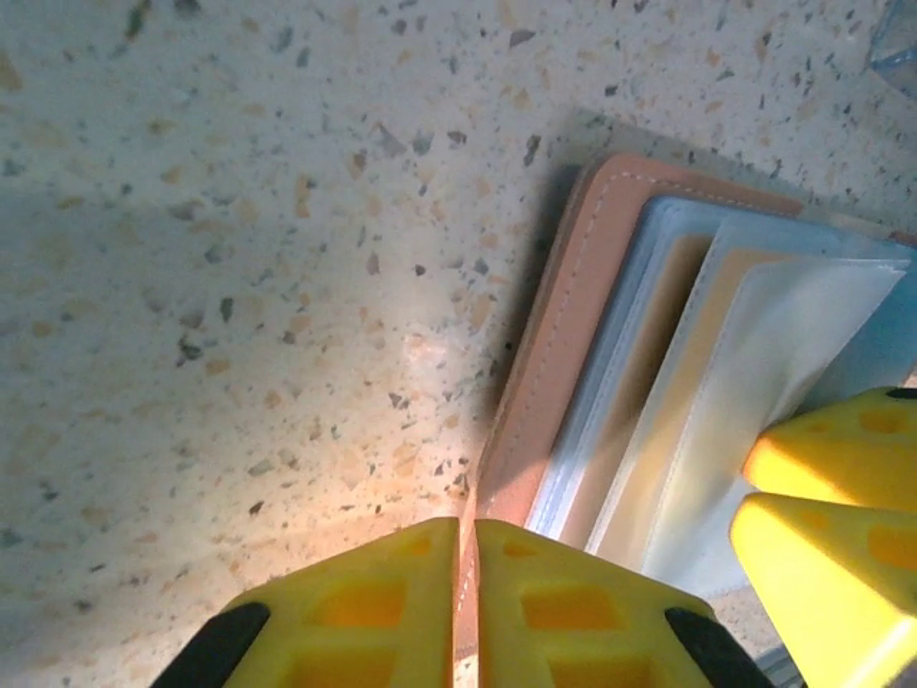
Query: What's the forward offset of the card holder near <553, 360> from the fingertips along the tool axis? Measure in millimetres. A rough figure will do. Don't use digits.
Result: fourteen millimetres
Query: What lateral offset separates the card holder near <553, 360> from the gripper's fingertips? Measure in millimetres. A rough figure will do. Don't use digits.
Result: right fourteen millimetres
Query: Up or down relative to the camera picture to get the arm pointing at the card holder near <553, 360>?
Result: up
